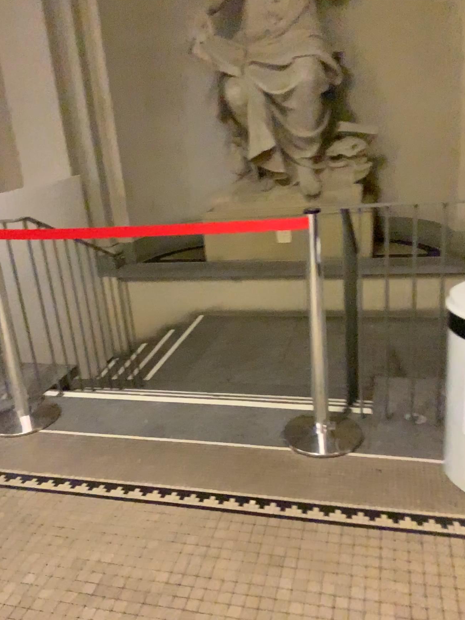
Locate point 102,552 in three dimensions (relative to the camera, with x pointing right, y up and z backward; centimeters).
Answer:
(-45, -84, -198)

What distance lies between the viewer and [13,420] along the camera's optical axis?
290 cm

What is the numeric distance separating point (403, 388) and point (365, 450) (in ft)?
1.63

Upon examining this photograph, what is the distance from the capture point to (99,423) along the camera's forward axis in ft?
9.39

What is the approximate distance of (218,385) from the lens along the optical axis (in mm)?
4138

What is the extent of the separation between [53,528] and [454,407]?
1.54 metres

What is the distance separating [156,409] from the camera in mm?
2898

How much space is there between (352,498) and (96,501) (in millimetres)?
995

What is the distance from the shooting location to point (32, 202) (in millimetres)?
4791

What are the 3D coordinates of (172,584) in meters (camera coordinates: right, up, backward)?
(-0.19, -0.87, -1.82)

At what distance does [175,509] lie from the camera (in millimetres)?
2168

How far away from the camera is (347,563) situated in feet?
6.06

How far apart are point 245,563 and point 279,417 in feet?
3.17

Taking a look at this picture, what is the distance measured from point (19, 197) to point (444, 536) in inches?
160

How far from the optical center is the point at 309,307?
2.40m

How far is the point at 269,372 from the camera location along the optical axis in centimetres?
432

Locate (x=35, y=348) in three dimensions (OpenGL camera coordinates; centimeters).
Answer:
(-168, -32, -483)

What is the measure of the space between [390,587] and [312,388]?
0.92 meters
